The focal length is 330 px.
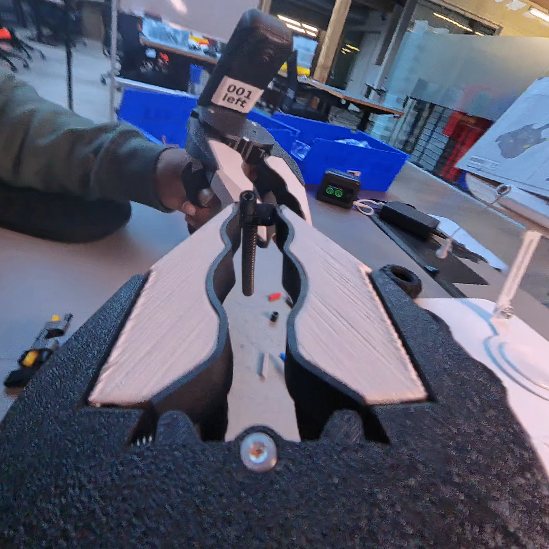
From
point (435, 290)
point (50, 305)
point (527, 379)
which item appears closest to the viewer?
point (50, 305)

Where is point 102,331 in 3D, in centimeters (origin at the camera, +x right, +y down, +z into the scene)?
(-4.0, 1.3, 7.7)

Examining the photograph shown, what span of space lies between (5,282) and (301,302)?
0.992ft

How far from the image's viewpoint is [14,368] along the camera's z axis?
0.730 feet

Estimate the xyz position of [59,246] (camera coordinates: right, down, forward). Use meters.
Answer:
(-0.223, -0.031, 0.330)

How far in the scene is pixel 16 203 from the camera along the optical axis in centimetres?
33.5

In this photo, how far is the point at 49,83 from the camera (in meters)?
3.34

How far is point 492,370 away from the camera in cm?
32.4

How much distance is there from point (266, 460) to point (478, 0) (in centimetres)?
633.4

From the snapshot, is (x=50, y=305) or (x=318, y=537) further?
(x=50, y=305)

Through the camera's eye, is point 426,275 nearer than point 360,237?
Yes

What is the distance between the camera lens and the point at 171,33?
2.48 meters

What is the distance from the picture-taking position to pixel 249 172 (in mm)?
284

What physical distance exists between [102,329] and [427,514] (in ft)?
0.23

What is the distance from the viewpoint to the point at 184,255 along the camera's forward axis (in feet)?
0.33

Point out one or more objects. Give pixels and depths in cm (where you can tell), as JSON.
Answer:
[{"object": "clear stand", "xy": [521, 274]}, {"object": "grey pin", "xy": [263, 364], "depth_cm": 28.4}, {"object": "long black ridged rod", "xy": [248, 248]}]

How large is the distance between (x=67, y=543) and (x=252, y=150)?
0.27 meters

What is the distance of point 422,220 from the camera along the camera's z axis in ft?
2.08
